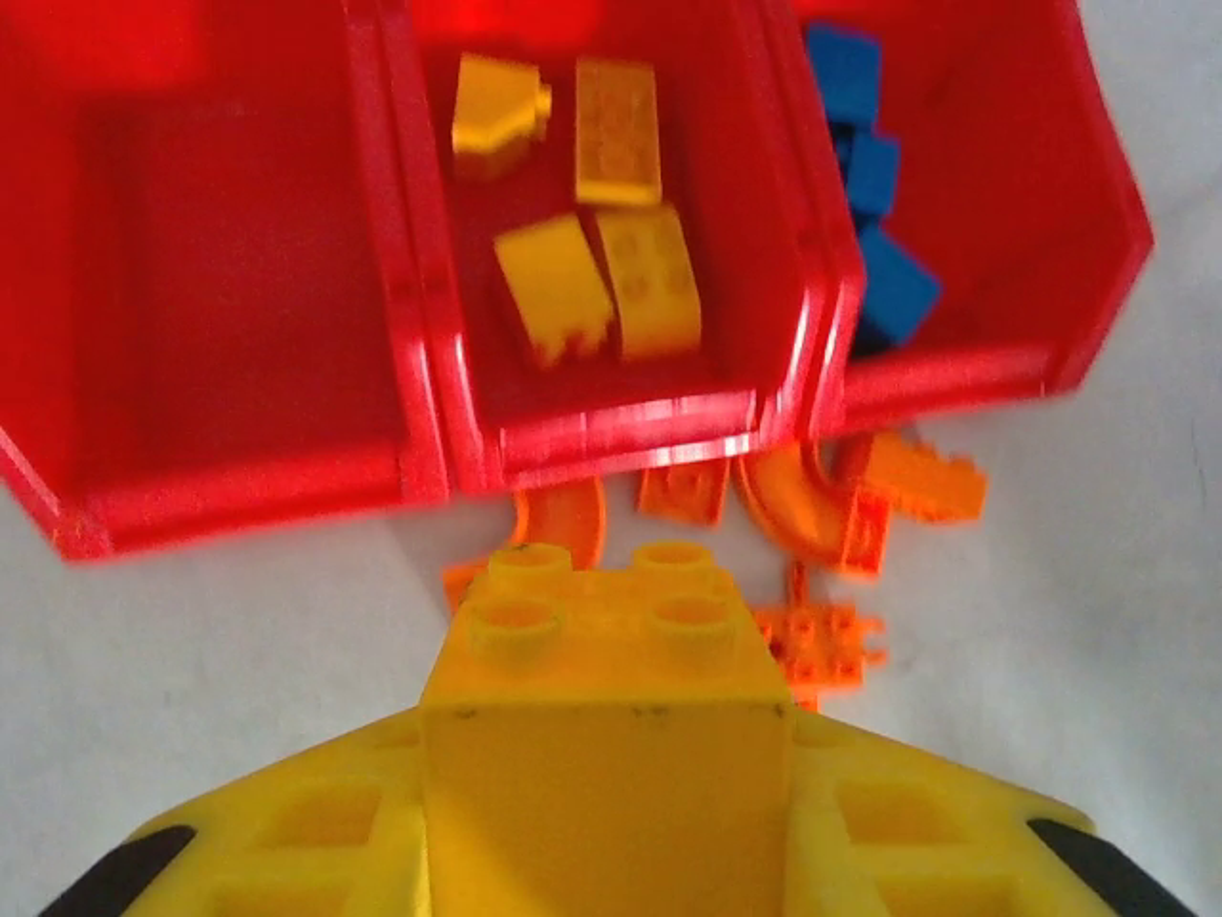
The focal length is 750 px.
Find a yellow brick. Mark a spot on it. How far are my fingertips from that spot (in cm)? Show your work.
Where the fingertips would meet: pixel (606, 745), depth ≈ 9.3 cm
Yellow brick: pixel (642, 239), depth ≈ 28.2 cm
Forward = object depth - fingertip depth = 28.2 - 9.3 = 18.9 cm
Right of the fingertips ≈ 1.5 cm
Down from the fingertips ≈ -11.8 cm
Straight-line distance = √(forward² + right² + down²) = √(18.9² + 1.5² + (-11.8)²) = 22.3 cm
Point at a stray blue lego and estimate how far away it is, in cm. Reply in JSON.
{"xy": [846, 58], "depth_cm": 29.5}
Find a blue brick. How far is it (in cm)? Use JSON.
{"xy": [871, 182], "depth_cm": 28.7}
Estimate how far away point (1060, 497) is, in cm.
31.8
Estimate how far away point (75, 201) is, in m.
0.251
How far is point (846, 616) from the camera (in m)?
0.272
